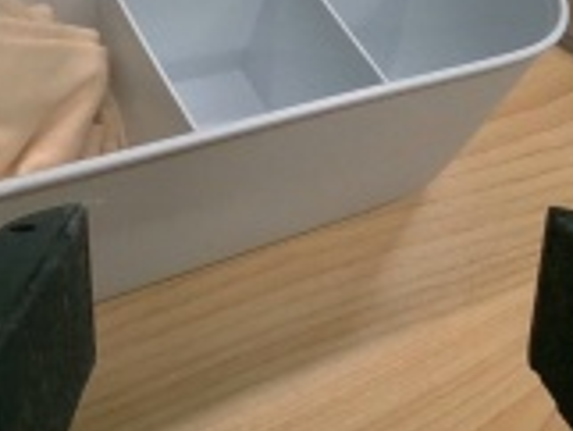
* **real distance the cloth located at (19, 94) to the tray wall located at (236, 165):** 6.0 cm.
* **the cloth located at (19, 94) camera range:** 19.2 cm.
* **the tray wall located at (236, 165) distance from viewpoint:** 18.0 cm.
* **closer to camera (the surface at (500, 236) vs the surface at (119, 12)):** The surface at (119, 12).
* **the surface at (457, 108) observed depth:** 22.1 cm.
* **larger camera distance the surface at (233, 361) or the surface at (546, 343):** The surface at (233, 361).
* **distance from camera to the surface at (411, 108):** 20.3 cm.
